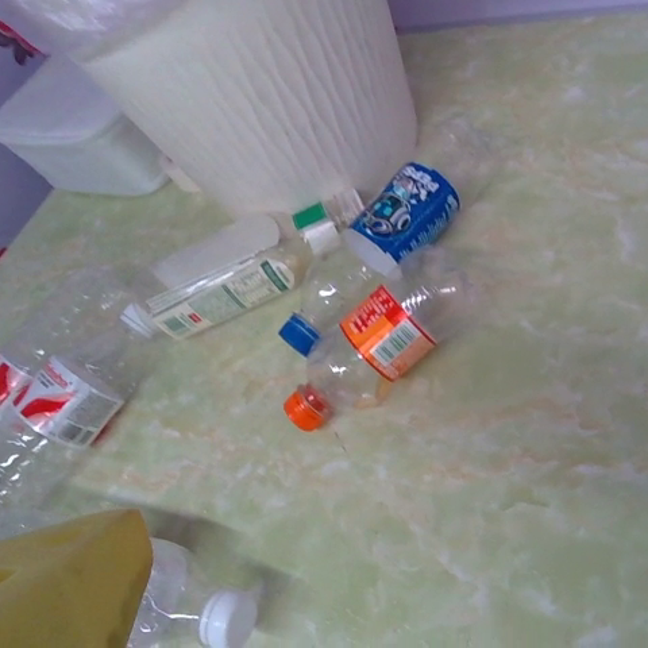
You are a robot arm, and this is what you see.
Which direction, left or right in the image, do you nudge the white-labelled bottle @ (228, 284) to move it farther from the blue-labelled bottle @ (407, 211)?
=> Left.
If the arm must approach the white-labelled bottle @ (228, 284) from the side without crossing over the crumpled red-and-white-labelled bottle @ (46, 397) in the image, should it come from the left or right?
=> Right.
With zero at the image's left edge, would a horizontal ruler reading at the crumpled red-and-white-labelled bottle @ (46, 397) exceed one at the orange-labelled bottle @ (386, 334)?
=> No.
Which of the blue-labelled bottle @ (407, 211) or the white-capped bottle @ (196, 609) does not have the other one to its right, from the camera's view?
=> The blue-labelled bottle.
